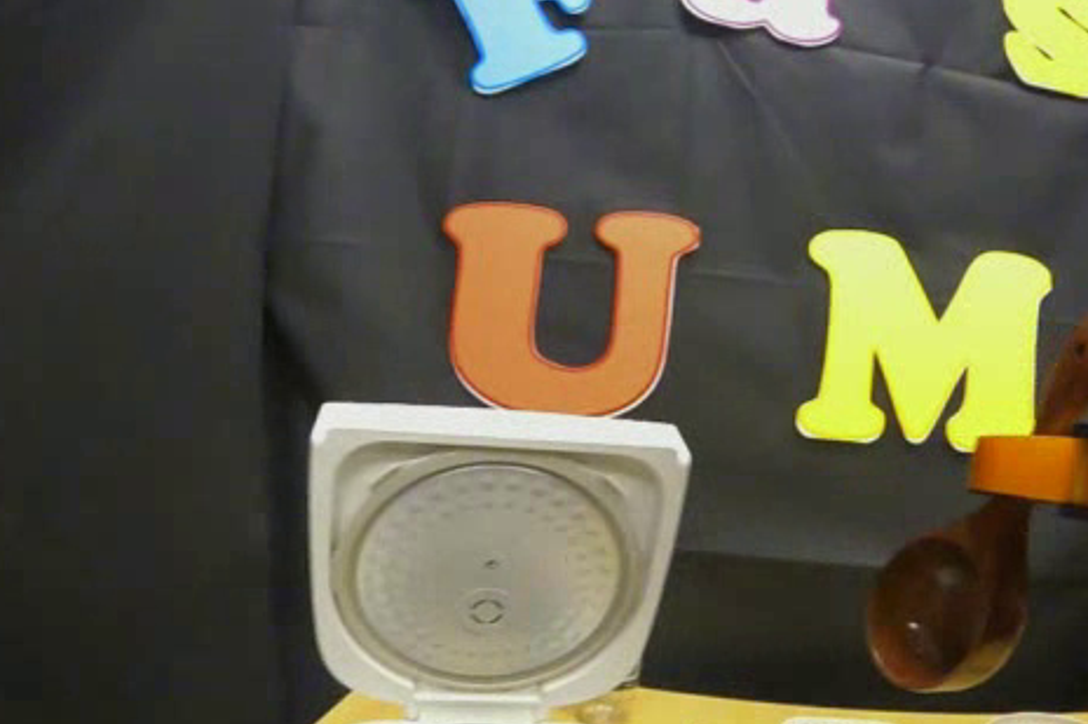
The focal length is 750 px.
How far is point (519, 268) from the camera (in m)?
0.863
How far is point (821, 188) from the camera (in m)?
0.792
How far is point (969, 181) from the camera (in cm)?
74.8
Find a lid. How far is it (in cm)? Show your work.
Position in the image: (493, 516)
Endpoints: (309, 554), (665, 574)
Apparent size = sqrt((665 - 309)^2 + (574 - 554)^2) = 357 px
Actual size ≈ 21.9 cm
Distance = focal length * actual size / apparent size = 750 * 21.9 / 357 = 46.0 cm
